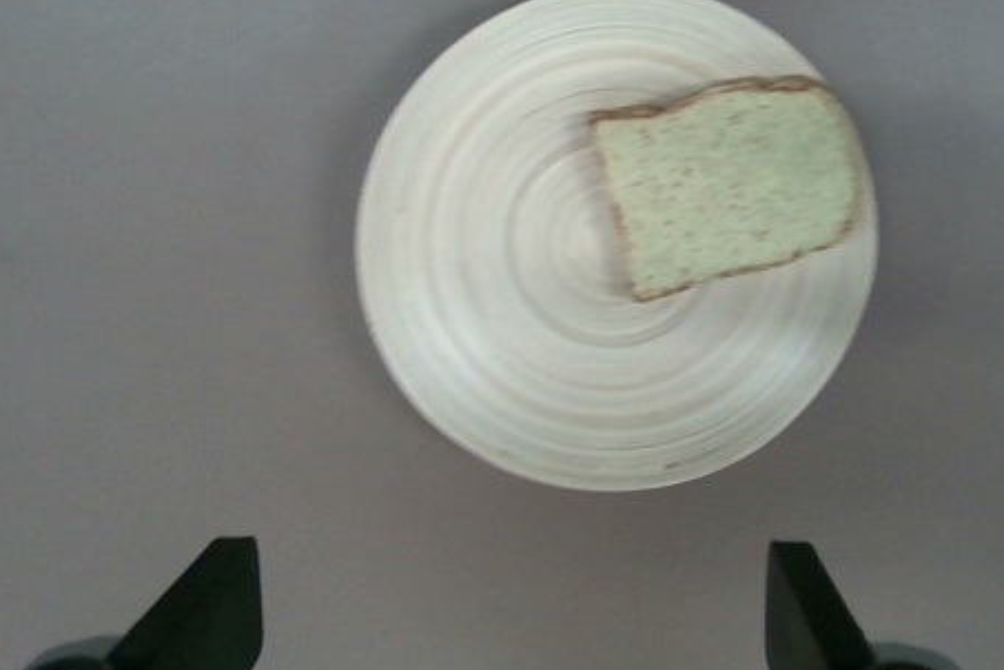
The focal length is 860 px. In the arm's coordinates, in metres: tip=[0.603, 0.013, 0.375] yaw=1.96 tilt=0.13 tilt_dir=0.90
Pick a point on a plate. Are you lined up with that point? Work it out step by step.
Plate: pixel (517, 325)
Spot straight below the gripper: (511, 246)
Gap right in the picture ≈ 0.002 m
Gap up in the picture ≈ -0.050 m
Picture right, in the arm's axes = (cos(yaw), sin(yaw)) = (cos(1.96), sin(1.96)) = (-0.379, 0.925)
Picture up, in the arm's axes = (-sin(yaw), cos(yaw)) = (-0.925, -0.379)
Move = gap right · picture right + gap up · picture up = 0.002 · (-0.379, 0.925) + (-0.050) · (-0.925, -0.379) = (0.045, 0.021) m
New position = tip + move = (0.603, 0.013) + (0.045, 0.021) = (0.648, 0.034) m
Length of the move = √(0.045² + 0.021²) = 0.050 m
Lined up (within 0.02 m)? 0.050 ≥ 0.02, so no
